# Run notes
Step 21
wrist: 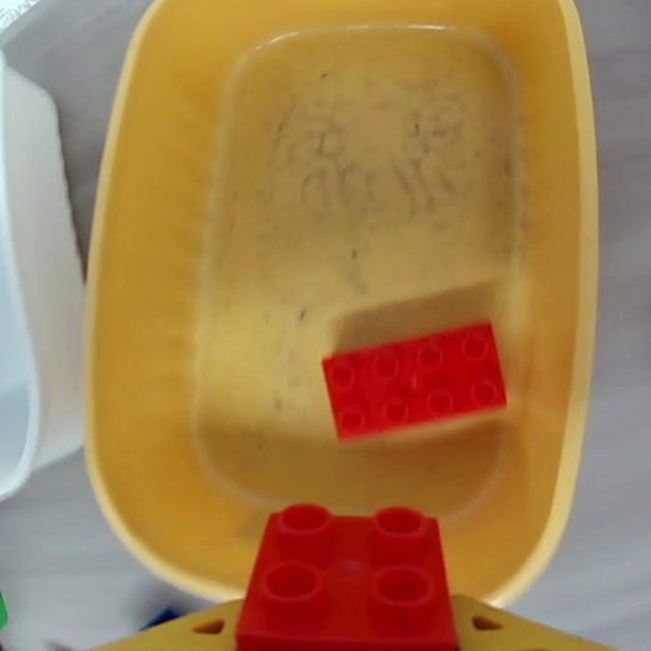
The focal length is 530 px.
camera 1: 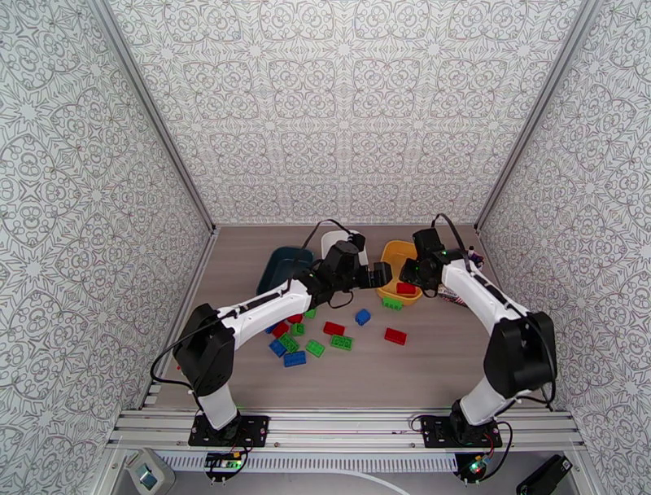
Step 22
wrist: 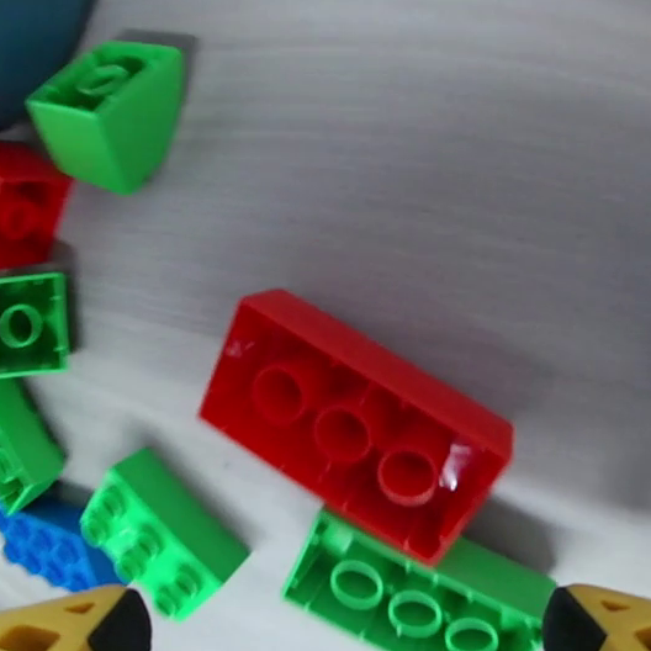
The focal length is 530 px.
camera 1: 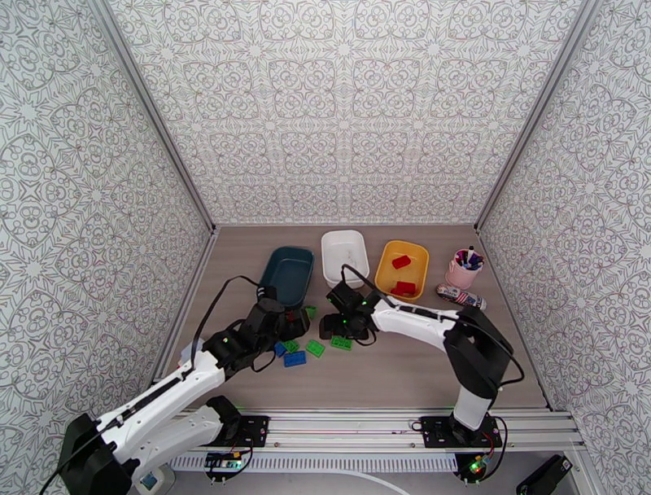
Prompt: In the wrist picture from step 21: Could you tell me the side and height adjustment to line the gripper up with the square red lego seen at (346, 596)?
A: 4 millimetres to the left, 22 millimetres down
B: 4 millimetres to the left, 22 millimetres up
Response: B

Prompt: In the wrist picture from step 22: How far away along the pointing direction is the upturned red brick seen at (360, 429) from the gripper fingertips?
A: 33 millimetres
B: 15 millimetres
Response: A

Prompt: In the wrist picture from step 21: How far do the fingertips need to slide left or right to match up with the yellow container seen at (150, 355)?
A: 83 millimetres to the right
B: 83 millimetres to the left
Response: B

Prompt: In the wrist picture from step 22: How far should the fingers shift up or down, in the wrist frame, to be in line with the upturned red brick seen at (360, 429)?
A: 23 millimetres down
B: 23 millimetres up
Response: B

